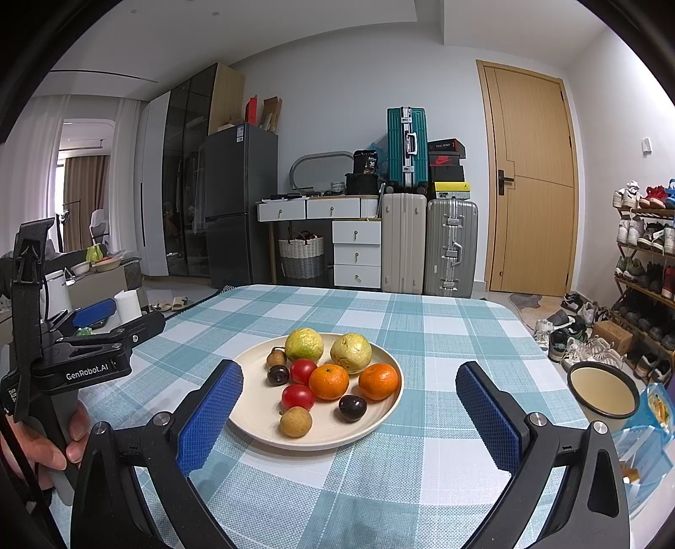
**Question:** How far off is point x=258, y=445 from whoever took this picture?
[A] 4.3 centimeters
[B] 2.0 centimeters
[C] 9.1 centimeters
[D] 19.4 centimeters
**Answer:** D

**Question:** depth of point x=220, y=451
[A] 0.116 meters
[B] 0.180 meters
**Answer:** B

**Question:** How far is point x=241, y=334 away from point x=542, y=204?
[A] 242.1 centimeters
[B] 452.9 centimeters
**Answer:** A

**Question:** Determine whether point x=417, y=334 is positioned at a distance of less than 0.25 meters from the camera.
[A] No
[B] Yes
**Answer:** A

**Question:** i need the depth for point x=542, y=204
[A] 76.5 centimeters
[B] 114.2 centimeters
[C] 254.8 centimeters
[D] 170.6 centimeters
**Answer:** D

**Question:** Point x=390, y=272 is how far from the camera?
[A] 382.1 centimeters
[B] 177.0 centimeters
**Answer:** B

